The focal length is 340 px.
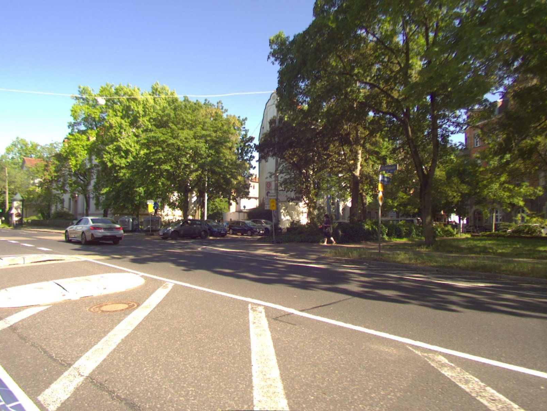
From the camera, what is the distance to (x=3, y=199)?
60576 millimetres

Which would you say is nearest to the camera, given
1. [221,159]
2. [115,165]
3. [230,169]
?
[230,169]

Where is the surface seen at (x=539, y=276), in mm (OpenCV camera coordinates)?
(7014, 1814, 9394)

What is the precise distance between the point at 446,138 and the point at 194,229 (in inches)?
671

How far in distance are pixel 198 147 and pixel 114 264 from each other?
15.8 metres

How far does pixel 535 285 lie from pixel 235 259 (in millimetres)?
9105

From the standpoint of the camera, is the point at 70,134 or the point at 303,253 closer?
the point at 303,253

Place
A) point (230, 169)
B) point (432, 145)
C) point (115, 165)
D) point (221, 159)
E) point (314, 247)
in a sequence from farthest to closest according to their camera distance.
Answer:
point (115, 165) > point (221, 159) > point (230, 169) > point (314, 247) > point (432, 145)

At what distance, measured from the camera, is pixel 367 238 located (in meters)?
22.0

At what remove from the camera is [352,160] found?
70.4 feet

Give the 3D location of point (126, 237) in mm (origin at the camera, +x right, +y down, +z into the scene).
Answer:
(-7409, 1542, 16805)

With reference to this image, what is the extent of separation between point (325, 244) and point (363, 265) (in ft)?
21.0

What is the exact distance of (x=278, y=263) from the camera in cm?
1200

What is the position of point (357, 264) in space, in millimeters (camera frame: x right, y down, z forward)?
(3051, 2078, 12625)

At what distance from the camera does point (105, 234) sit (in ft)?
52.8

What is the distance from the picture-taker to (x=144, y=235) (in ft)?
104

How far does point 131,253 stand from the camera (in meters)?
14.1

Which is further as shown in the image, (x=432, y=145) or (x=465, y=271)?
(x=432, y=145)

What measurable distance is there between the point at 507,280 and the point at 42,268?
12868 millimetres

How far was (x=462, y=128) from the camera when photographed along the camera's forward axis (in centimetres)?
1573

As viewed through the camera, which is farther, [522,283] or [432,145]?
[432,145]

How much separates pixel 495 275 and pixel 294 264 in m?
5.87

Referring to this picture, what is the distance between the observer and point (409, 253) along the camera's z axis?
47.2ft
